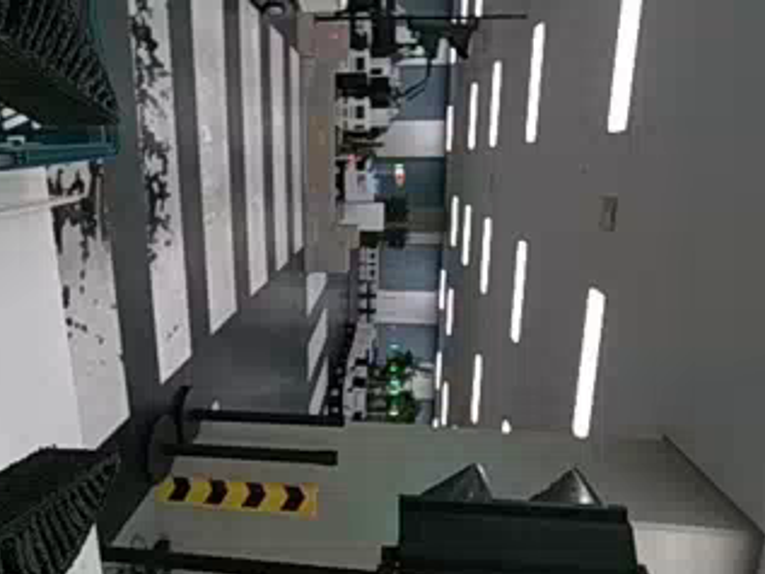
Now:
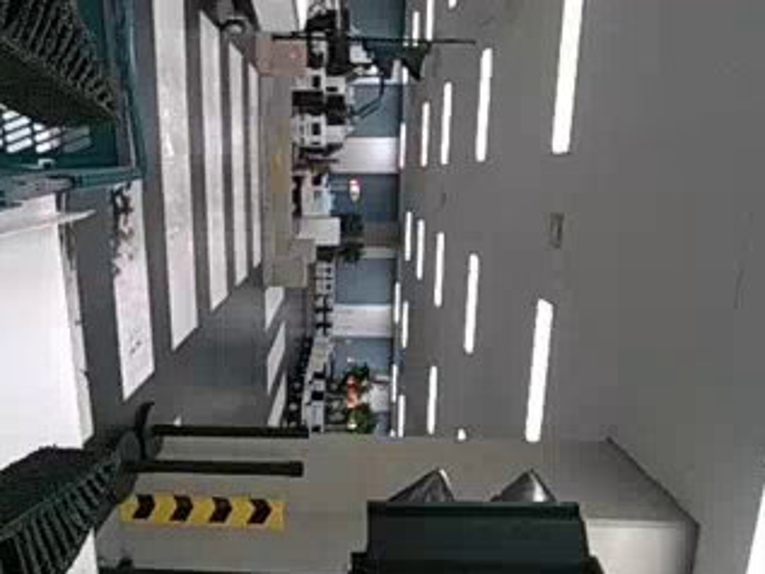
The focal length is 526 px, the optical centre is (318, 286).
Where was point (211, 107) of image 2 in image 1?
[250, 89]
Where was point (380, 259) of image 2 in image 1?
[425, 244]
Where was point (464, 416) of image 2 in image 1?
[510, 406]
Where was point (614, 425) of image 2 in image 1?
[670, 424]
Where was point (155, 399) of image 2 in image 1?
[193, 382]
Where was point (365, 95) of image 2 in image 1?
[411, 76]
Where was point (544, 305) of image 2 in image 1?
[595, 294]
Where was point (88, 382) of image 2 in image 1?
[123, 365]
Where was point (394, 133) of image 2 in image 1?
[441, 115]
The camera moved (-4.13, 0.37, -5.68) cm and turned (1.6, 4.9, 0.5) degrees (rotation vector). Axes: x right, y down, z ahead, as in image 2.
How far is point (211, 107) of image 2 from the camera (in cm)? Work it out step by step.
Same point in image 1: (250, 89)
Lens distortion: small
Without the rotation = (250, 89) rotated by (-1.6, -4.9, -0.5) degrees = (203, 104)
Shift in x = 203 - 211 = -8 px, too small to triangulate
Depth by eye ~ 408.2 cm
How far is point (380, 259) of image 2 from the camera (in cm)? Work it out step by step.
Same point in image 1: (425, 244)
Lens distortion: small
Without the rotation = (425, 244) rotated by (-1.6, -4.9, -0.5) degrees = (378, 259)
Shift in x = 378 - 380 = -2 px, too small to triangulate
Depth by eye ~ 1246.0 cm
